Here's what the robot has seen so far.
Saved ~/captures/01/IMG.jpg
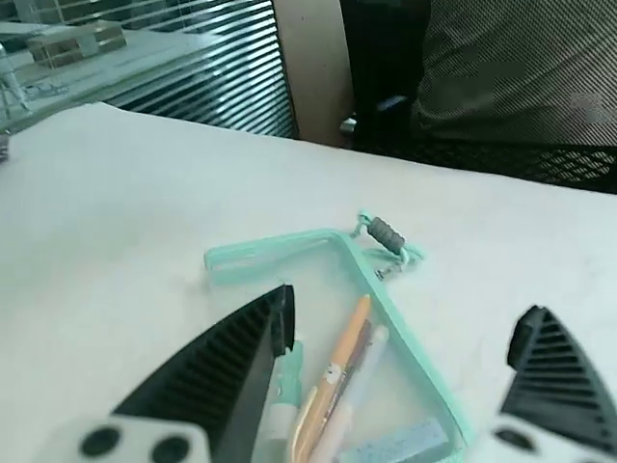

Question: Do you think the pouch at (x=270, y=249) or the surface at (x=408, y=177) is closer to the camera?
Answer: the pouch at (x=270, y=249)

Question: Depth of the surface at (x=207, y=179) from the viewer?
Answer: 53.0 cm

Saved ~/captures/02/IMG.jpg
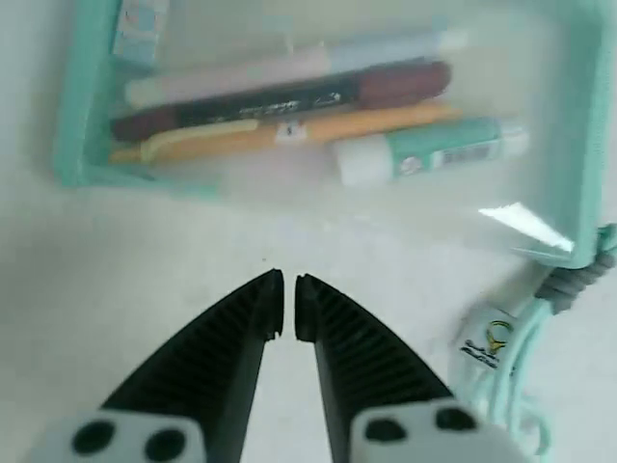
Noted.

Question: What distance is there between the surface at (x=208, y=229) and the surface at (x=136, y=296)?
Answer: 4.3 cm

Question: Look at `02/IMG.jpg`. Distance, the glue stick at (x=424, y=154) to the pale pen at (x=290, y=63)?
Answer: 7.1 cm

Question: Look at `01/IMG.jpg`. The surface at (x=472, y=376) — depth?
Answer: 28.4 cm

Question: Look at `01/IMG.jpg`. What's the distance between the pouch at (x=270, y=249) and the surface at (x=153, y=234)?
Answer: 13.6 cm

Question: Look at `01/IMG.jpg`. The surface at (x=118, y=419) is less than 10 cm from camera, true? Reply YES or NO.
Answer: YES

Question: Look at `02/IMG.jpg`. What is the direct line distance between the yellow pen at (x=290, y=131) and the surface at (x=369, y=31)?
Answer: 5.5 cm

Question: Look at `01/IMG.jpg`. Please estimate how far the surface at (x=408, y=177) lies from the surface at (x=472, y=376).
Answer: 24.6 cm

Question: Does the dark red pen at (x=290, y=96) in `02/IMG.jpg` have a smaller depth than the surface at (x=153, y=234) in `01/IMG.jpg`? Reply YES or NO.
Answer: YES

